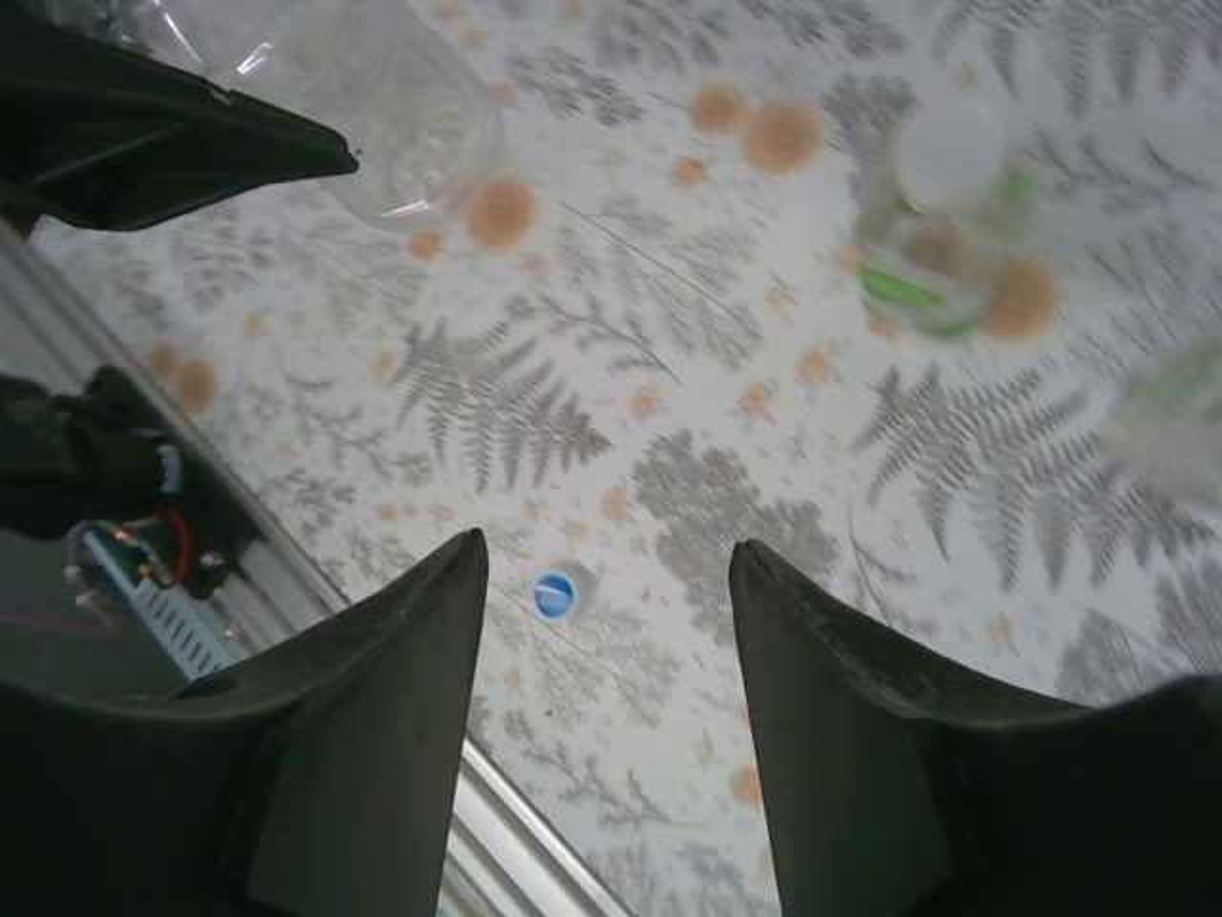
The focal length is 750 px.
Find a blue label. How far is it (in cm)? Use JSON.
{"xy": [554, 591], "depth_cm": 41.8}
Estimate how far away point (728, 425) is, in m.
0.41
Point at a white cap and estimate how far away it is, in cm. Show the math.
Position in the image: (951, 144)
Endpoints: (944, 106), (958, 204)
Span in pixels = sqrt((958 - 944)^2 + (204 - 106)^2) = 99 px
Physical span ≈ 3.0 cm
Distance from the camera = focal length * physical span / span in pixels = 750 * 3.0 / 99 = 22.7 cm
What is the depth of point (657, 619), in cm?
41.2
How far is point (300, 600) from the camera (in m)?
0.50
